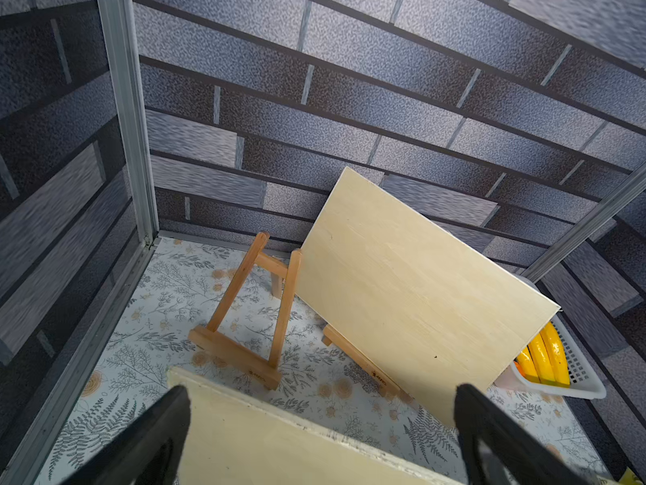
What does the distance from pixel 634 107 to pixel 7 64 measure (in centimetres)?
110.6

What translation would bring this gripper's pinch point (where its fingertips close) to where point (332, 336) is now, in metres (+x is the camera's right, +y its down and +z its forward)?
(0.023, 0.142, 0.505)

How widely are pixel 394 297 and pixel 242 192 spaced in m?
0.438

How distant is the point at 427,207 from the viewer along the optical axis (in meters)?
0.770

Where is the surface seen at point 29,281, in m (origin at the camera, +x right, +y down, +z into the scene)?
(-0.409, 0.051, 0.374)

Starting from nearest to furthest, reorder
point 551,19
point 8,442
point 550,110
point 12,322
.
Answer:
1. point 12,322
2. point 8,442
3. point 551,19
4. point 550,110

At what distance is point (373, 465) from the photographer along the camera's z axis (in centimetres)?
22.8

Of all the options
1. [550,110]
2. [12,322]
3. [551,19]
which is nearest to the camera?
[12,322]

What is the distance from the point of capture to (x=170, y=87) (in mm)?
527

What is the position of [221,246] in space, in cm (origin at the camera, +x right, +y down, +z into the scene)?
(-28.1, 1.1, 74.8)

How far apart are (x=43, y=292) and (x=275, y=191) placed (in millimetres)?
461

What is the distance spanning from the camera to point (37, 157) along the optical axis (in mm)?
349

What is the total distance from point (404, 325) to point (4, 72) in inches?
26.13

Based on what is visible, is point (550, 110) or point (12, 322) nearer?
point (12, 322)

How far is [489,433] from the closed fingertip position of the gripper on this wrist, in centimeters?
5.1

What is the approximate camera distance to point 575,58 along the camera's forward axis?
553 mm

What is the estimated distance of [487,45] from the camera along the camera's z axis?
52.7 centimetres

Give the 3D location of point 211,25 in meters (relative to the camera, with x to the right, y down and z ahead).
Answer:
(-0.195, -0.354, 0.469)

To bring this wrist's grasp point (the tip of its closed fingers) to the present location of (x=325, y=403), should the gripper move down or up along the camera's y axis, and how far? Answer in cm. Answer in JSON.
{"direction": "down", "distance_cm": 25.6}

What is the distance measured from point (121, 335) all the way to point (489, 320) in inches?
27.33

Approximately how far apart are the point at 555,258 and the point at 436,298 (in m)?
0.645

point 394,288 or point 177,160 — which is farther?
point 177,160

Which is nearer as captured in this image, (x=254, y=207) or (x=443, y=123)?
(x=443, y=123)

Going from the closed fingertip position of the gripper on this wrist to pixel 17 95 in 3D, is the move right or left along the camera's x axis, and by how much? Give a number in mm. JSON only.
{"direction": "left", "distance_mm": 351}

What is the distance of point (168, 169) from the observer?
0.636 metres

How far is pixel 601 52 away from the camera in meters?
0.549

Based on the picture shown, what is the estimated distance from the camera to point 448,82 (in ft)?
1.852
